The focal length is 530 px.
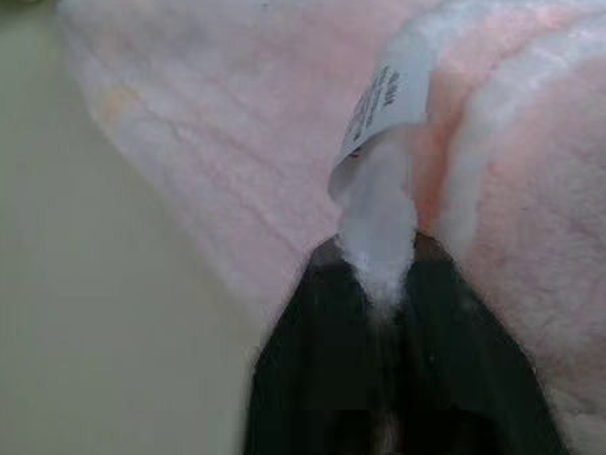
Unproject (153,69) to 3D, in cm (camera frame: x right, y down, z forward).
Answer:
(-5.3, -5.7, 18.9)

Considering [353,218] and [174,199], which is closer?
[353,218]

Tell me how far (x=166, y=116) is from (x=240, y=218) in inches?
2.27

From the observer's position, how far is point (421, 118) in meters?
0.08

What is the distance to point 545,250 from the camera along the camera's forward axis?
0.08m

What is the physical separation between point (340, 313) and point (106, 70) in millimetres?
170

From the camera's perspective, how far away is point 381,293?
0.07 m

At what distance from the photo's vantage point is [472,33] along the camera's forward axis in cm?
10.4

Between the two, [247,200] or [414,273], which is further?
[247,200]

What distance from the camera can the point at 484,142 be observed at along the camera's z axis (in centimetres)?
9.4

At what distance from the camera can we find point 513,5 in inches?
3.99

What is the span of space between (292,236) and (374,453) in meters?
0.07

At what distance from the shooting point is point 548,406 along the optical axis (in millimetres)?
60

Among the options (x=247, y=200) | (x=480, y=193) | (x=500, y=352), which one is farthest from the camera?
(x=247, y=200)

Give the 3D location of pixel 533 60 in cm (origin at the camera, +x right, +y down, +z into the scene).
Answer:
(4.2, -3.1, 9.4)

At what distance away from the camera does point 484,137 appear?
3.69 inches

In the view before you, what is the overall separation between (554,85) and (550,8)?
0.062ft

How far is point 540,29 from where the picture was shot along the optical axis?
0.320 feet

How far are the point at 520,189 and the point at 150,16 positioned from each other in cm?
16.9

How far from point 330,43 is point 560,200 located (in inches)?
3.41

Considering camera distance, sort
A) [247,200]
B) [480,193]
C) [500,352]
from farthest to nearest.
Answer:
[247,200]
[480,193]
[500,352]

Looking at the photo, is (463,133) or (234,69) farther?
(234,69)

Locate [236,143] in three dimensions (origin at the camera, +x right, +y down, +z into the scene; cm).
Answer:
(-1.9, -2.4, 15.0)
